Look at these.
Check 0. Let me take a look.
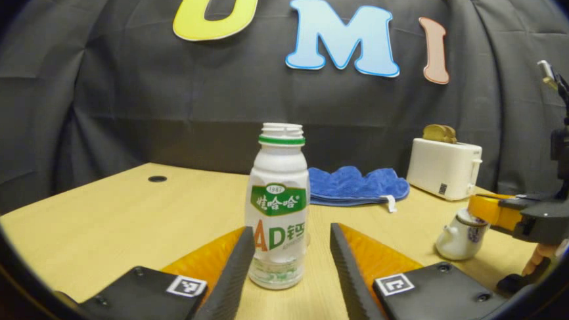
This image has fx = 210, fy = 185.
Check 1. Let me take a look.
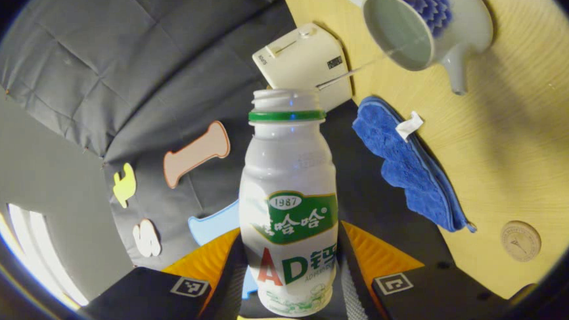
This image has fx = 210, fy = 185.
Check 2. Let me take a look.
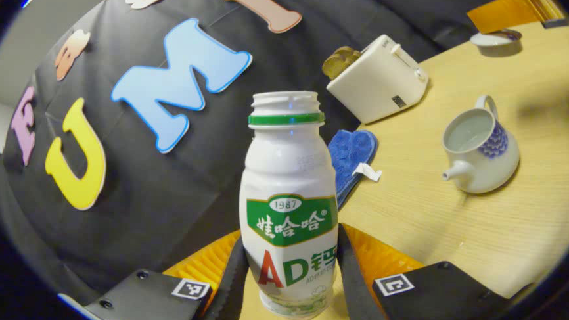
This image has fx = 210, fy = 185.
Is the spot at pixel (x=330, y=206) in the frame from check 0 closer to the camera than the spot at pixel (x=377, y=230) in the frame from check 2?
Nope.
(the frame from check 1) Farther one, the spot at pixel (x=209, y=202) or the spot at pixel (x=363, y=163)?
The spot at pixel (x=209, y=202).
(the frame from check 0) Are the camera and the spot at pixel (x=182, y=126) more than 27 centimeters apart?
Yep.
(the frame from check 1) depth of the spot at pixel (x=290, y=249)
~10.2 centimeters.
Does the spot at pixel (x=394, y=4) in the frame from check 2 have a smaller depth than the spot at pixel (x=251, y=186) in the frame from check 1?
Nope.
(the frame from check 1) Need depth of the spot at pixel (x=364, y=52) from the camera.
~30.5 centimeters.
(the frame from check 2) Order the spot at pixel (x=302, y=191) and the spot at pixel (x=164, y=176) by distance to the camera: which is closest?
The spot at pixel (x=302, y=191).
